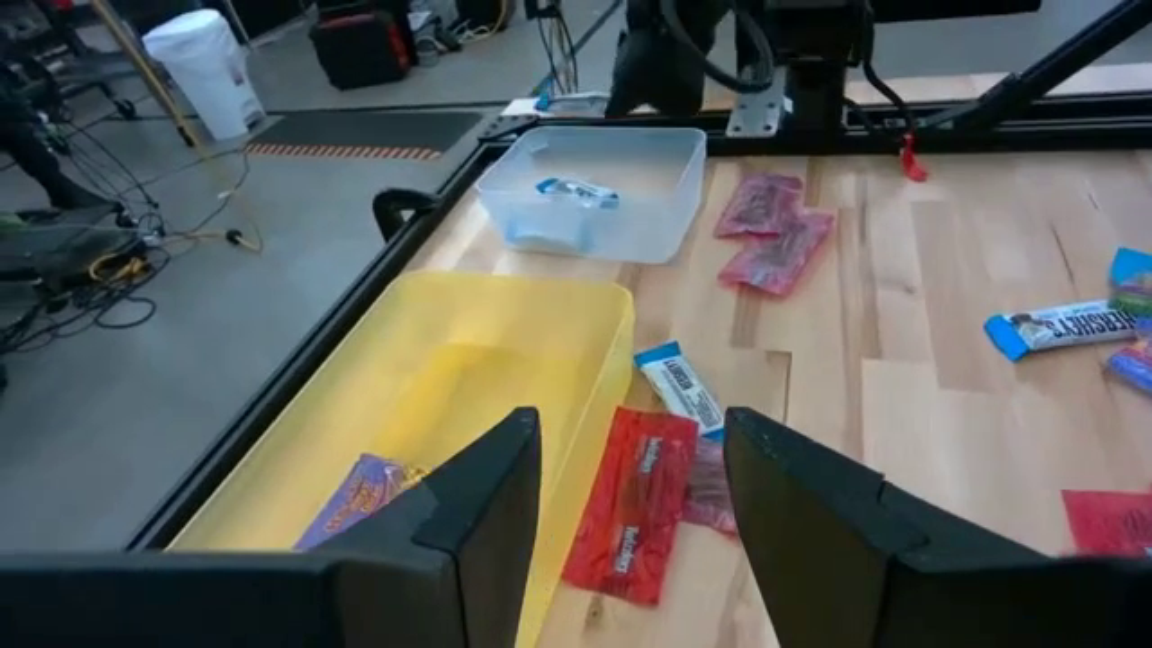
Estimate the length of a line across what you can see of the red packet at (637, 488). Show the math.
Actual size ≈ 10.8 cm
Opposite edges: (608, 595), (659, 413)
Size in the image = √((659 - 608)² + (595 - 413)²) = 189 px
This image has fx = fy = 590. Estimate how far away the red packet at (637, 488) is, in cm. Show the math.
Distance from the camera = focal length × actual size / size in the image = 590 × 10.8 / 189 = 33.7 cm
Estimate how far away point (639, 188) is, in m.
0.574
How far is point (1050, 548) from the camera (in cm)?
27.8
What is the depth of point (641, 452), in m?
0.343
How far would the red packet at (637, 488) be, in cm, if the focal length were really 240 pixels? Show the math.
Distance from the camera = focal length × actual size / size in the image = 240 × 10.8 / 189 = 13.7 cm
